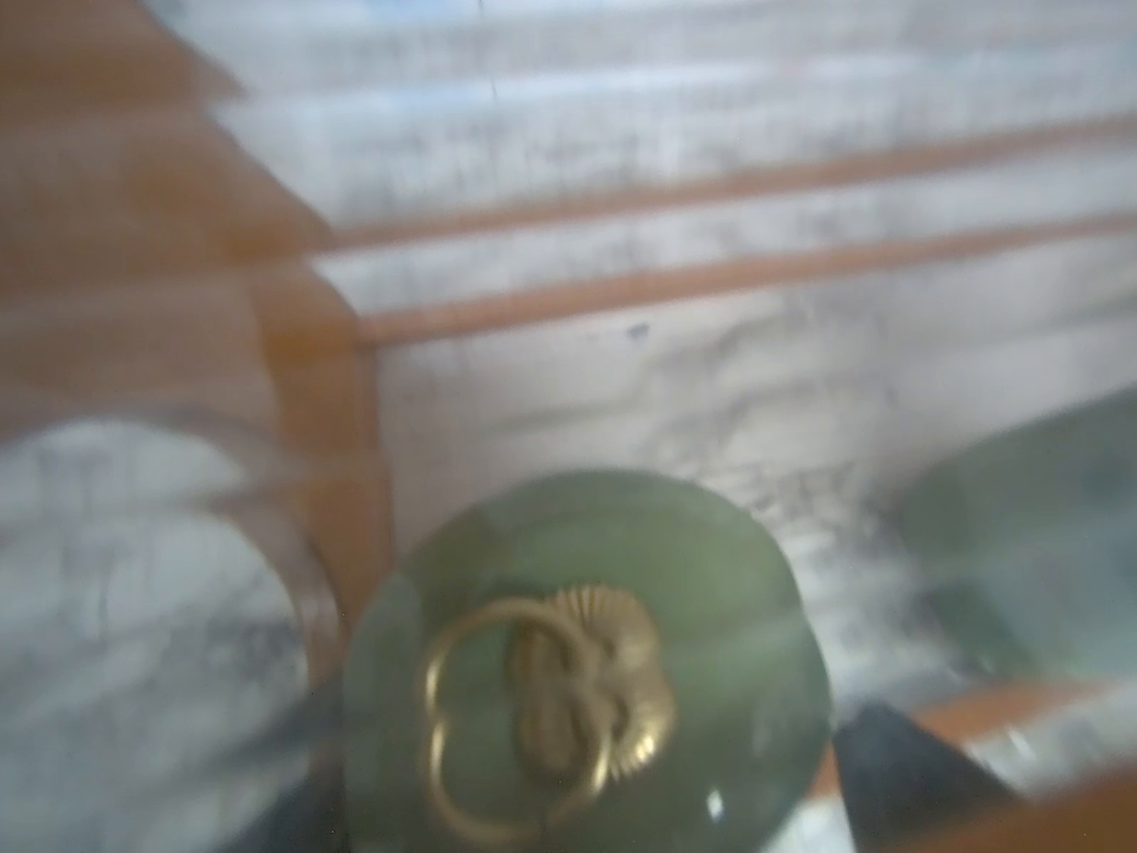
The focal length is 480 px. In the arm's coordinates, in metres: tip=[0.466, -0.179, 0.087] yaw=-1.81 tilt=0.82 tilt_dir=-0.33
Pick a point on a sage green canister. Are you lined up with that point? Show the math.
Sage green canister: pixel (586, 641)
Spot straight below the gripper: (610, 704)
Error right in the picture ≈ -0.007 m
Error up in the picture ≈ 0.013 m
Picture right, in the arm's axes = (cos(yaw), sin(yaw)) = (cos(-1.81), sin(-1.81)) = (-0.237, -0.972)
Picture up, in the arm's axes = (-sin(yaw), cos(yaw)) = (0.972, -0.237)
Move = error right · picture right + error up · picture up = -0.007 · (-0.237, -0.972) + 0.013 · (0.972, -0.237) = (0.014, 0.004) m
Goal = tip + move = (0.466, -0.179) + (0.014, 0.004) = (0.480, -0.175) m
Distance to move = √(0.014² + 0.004²) = 0.015 m
Lined up (within 0.02 m)? 0.015 < 0.02, so yes
